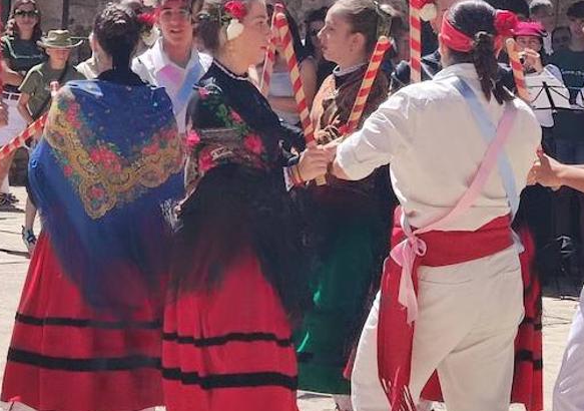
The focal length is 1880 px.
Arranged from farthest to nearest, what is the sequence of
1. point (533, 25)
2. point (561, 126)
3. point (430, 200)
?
point (561, 126) > point (533, 25) > point (430, 200)

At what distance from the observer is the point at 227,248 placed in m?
6.16

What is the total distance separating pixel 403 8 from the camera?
23.8 m

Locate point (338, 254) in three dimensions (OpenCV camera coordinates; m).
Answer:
(0.18, 0.19, 7.21)

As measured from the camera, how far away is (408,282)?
5669 mm

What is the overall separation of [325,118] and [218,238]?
1211mm

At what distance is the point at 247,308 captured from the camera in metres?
6.16

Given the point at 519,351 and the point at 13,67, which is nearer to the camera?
the point at 519,351

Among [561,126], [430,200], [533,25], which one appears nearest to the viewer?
[430,200]

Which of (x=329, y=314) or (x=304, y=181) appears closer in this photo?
(x=304, y=181)

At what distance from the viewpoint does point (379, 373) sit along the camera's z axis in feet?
18.9

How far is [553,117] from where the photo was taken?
13658mm

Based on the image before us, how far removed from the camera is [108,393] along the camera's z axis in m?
6.51

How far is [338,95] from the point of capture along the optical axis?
7.21 meters

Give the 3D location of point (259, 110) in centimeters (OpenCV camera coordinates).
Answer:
(-11, -31, 623)

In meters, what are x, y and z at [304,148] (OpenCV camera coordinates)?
(0.04, -0.19, 6.35)

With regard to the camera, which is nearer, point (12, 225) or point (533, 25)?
point (533, 25)

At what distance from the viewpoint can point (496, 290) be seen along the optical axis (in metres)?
5.71

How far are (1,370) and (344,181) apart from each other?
2991mm

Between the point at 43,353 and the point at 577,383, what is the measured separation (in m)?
1.84

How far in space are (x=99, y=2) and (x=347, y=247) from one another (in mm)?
16651

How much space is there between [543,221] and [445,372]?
6.22 feet

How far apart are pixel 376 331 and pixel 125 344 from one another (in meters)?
1.13
